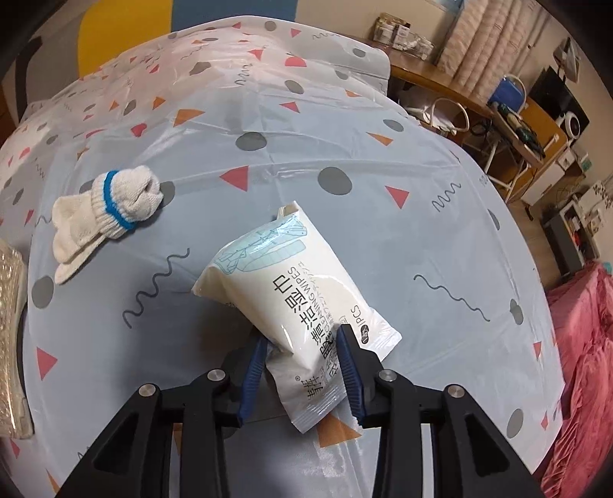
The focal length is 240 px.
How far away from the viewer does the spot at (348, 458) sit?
10.8 cm
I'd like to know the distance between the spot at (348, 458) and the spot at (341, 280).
11.4 cm
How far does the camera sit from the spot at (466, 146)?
112.9 cm
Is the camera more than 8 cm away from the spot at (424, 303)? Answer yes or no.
yes
